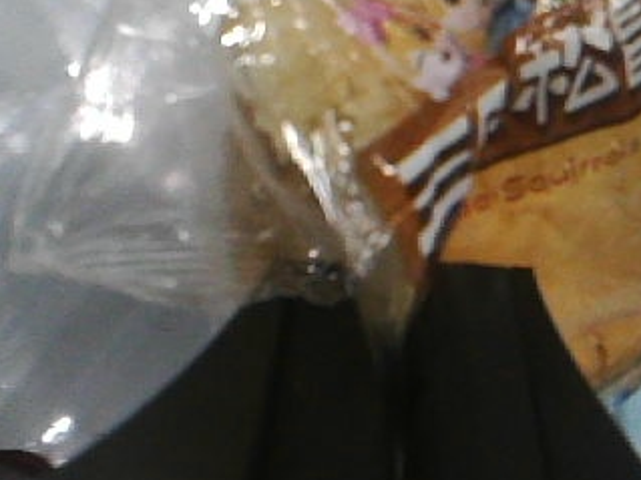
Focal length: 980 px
Question: How far off is pixel (316, 454) from whoever took this picture, in metres? No need to be exact. Use a full sentence.
Answer: The z-distance from the camera to pixel (316, 454) is 0.08 metres.

Question: What's the z-distance of pixel (449, 33) from the camera, in metres? No need to be exact. Use a full sentence.
Answer: The estimated depth of pixel (449, 33) from the camera is 0.11 metres.

Question: Tell me the distance from the camera to pixel (103, 328). I need it in metres. No need to be exact. Use a full sentence.
Answer: The depth at pixel (103, 328) is 0.42 metres.

Question: Is pixel (234, 193) or is pixel (103, 237) the farther one from the camera? Use a full sentence.
Answer: Of pixel (234, 193) and pixel (103, 237), the one with the larger depth is pixel (103, 237).

Question: Is the separation between pixel (607, 468) and the camera under 0.1 metres?
Answer: yes

Question: Depth estimate for pixel (31, 432), please. I need it in metres. No need to be exact. Use a full sentence.
Answer: The range from the camera to pixel (31, 432) is 0.41 metres.

